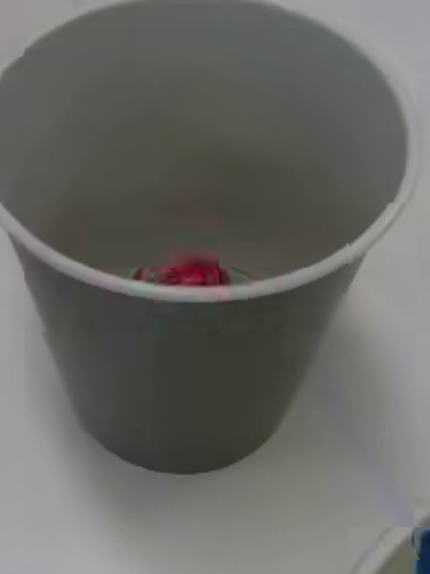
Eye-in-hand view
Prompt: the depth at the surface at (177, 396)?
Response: 398 millimeters

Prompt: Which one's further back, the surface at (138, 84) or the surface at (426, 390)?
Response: the surface at (426, 390)

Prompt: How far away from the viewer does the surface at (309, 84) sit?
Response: 459 millimeters

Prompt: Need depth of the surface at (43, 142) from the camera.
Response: 439 millimeters

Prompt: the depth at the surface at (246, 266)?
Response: 575 millimeters

